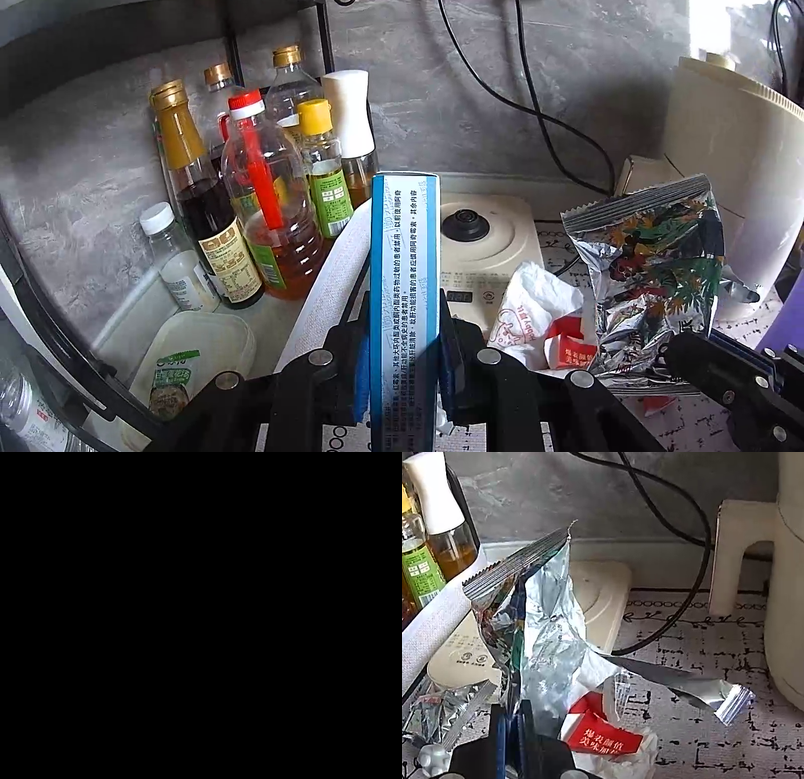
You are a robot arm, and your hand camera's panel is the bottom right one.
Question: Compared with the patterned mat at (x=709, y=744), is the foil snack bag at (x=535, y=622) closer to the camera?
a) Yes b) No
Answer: a

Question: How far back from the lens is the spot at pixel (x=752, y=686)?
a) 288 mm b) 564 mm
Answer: a

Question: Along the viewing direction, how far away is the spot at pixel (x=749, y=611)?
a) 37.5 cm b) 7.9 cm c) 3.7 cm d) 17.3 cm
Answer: a

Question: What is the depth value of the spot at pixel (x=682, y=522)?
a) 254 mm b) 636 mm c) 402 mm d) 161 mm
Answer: c

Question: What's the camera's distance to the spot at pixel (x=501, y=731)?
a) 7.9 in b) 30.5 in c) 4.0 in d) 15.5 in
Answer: c

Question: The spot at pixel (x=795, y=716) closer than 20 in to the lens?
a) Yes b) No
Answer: a

